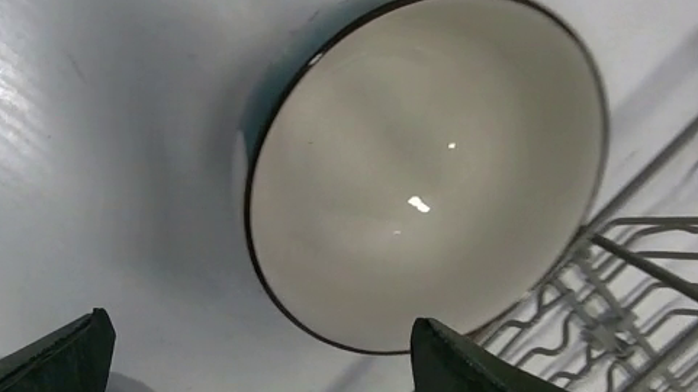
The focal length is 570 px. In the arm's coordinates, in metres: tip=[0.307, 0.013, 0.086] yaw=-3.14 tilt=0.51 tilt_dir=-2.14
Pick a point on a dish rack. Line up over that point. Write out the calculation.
Dish rack: pixel (637, 324)
Going straight down, the gripper lands at: (210, 218)
Offset right in the picture ≈ 0.229 m
Offset up in the picture ≈ -0.084 m
Picture right, in the arm's axes = (cos(yaw), sin(yaw)) = (cos(-3.14), sin(-3.14)) = (-1.000, -0.002)
Picture up, in the arm's axes = (-sin(yaw), cos(yaw)) = (0.002, -1.000)
Move = offset right × picture right + offset up × picture up = 0.229 × (-1.000, -0.002) + (-0.084) × (0.002, -1.000) = (-0.229, 0.084) m
New position = tip + move = (0.307, 0.013) + (-0.229, 0.084) = (0.078, 0.097) m
Length of the move = √((-0.229)² + 0.084²) = 0.244 m
Lined up already (within 0.02 m)? 0.244 ≥ 0.02, so no
